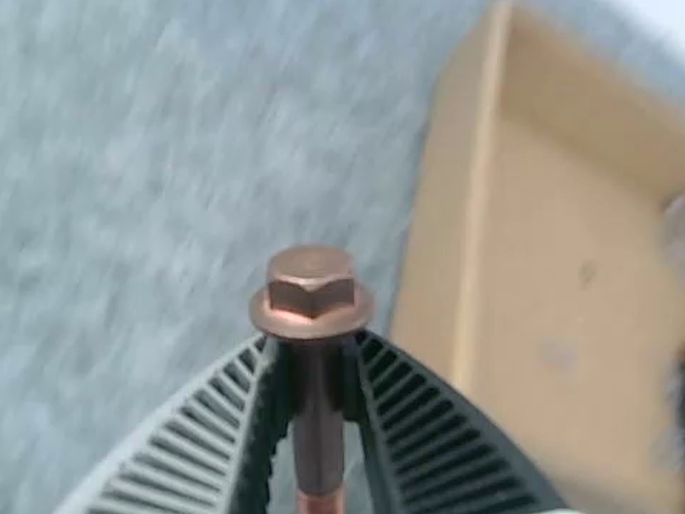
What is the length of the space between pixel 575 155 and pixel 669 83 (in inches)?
6.66

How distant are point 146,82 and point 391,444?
9.13 inches

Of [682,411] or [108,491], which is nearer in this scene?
[108,491]

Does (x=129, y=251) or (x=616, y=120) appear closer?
(x=129, y=251)

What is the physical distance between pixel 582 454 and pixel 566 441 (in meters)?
0.011

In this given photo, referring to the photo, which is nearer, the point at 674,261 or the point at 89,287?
the point at 89,287

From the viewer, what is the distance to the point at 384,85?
353mm

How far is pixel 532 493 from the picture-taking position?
0.085m

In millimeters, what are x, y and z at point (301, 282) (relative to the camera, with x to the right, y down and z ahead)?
(-7, 4, 109)

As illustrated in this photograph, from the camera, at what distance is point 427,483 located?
0.301 ft

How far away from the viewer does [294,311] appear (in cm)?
11.3

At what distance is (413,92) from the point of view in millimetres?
362

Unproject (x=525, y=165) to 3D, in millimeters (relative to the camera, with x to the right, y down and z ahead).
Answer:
(105, -53, 372)

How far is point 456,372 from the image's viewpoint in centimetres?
20.9

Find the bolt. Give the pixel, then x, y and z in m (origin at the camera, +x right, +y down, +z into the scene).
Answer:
(318, 289), at (-0.004, 0.006, 0.109)

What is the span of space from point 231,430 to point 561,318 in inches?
11.13

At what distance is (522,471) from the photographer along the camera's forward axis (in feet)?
0.291

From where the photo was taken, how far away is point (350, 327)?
0.112m
